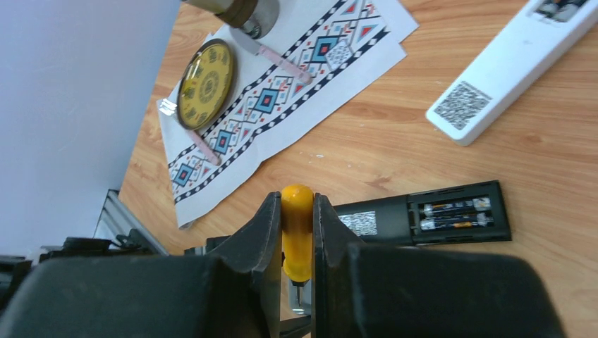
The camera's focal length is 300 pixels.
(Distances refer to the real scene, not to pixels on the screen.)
**Estimate the distance that separates the point at [499, 31] and the point at [23, 107].**
0.756m

**Which of these two is further from the camera: the point at [544, 153], the point at [89, 39]?**
The point at [89, 39]

**Please determine how far apart the point at [261, 112] and the point at [359, 86] are.**
0.138m

